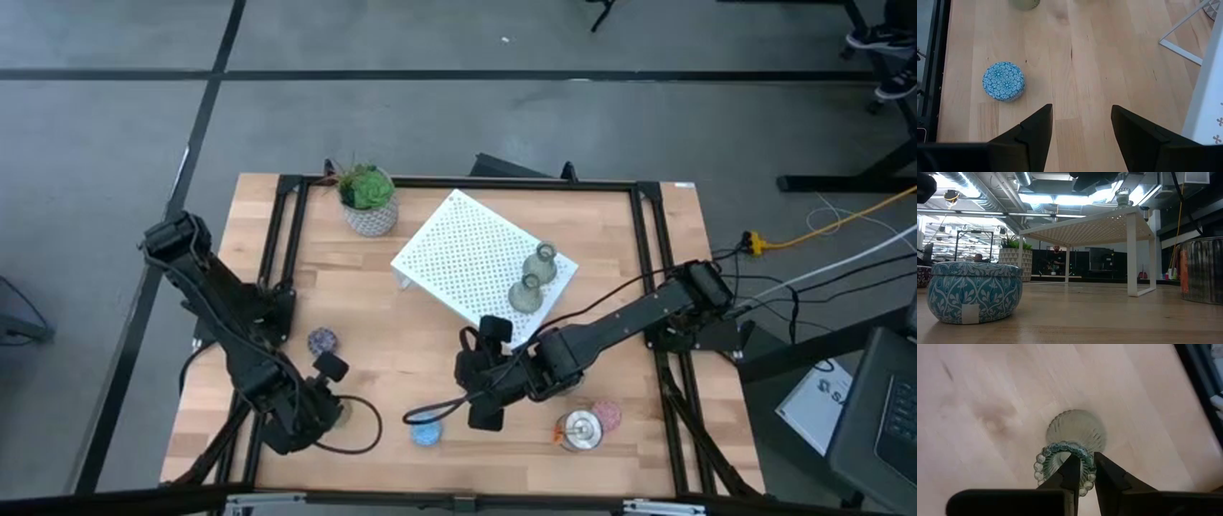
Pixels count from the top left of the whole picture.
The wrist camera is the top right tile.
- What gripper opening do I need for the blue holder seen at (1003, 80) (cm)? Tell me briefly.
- To grasp the blue holder seen at (1003, 80), the gripper must open about 6.3 cm.
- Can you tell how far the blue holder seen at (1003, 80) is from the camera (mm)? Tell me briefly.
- The blue holder seen at (1003, 80) lies at roughly 237 mm from the camera.
